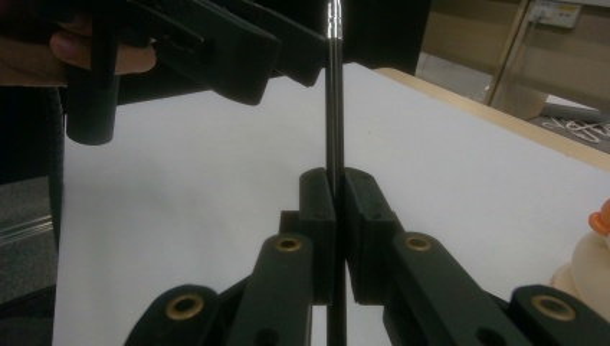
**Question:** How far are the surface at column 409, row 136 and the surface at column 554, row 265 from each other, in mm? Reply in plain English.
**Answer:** A straight line from the surface at column 409, row 136 to the surface at column 554, row 265 would be 202 mm long.

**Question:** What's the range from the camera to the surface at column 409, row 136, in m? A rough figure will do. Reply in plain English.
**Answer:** The surface at column 409, row 136 appears at a camera distance of 0.39 m.

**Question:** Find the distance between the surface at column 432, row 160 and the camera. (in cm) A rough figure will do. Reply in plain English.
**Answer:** In this image, the depth of the surface at column 432, row 160 is roughly 35 cm.

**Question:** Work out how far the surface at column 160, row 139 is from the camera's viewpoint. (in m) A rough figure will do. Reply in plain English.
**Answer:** The estimated depth of the surface at column 160, row 139 from the camera is 0.37 m.

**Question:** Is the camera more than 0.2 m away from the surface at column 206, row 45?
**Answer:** No

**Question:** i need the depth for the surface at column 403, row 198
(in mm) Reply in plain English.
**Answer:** In this image, the depth of the surface at column 403, row 198 is roughly 295 mm.

